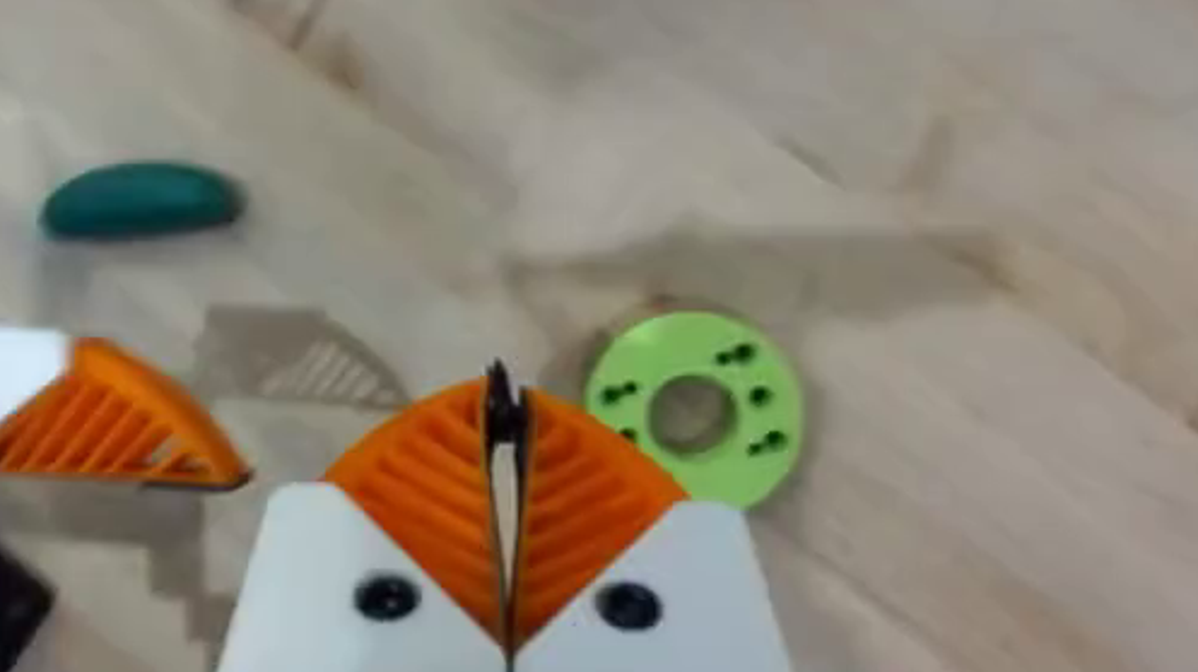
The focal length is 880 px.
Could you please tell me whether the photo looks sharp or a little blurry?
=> A little blurry
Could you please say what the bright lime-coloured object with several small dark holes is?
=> It is a flat, light green ring with a large round hole in the middle.
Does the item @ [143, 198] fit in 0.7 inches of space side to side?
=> no
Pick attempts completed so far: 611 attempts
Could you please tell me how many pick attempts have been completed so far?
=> 611 attempts
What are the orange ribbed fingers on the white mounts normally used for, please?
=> Gripping and picking up objects
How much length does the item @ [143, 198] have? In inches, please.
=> 3.4 inches
